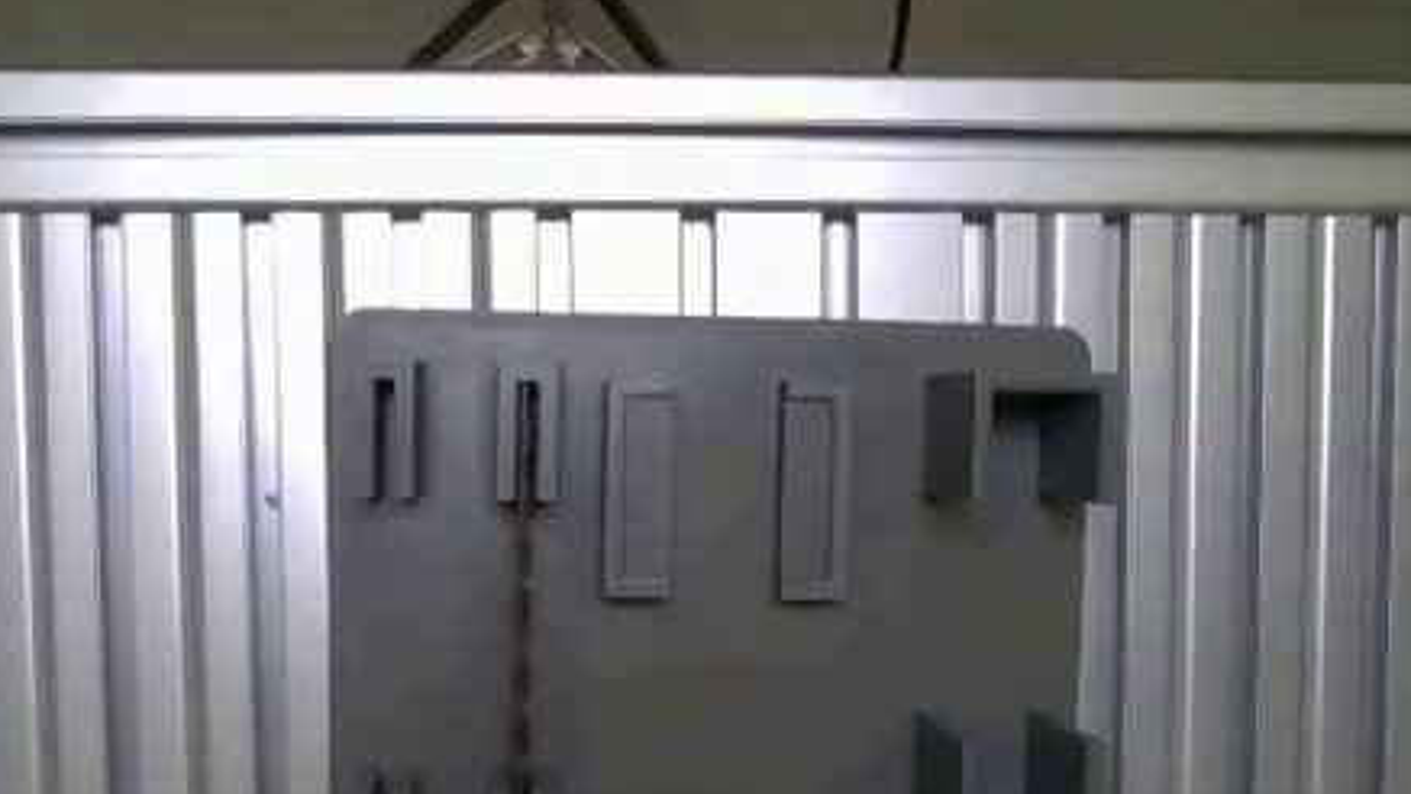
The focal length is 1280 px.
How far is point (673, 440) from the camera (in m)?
0.337
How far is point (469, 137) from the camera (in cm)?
34.4
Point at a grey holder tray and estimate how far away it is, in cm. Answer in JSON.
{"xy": [812, 527], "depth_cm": 34.0}
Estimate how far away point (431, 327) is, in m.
0.336
